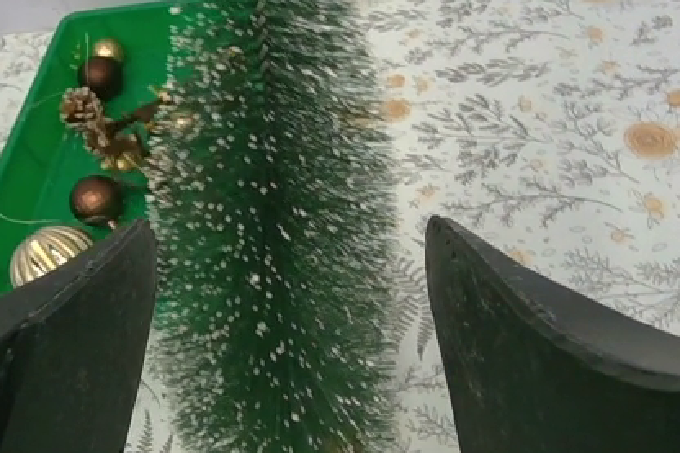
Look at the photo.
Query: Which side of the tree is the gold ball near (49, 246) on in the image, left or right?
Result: left
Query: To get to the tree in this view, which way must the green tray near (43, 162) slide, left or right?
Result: right
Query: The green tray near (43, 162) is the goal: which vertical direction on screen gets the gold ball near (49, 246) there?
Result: up
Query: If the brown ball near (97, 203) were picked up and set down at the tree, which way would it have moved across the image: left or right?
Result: right
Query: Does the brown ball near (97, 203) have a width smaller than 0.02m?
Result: No
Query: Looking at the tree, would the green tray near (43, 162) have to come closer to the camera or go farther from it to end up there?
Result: closer
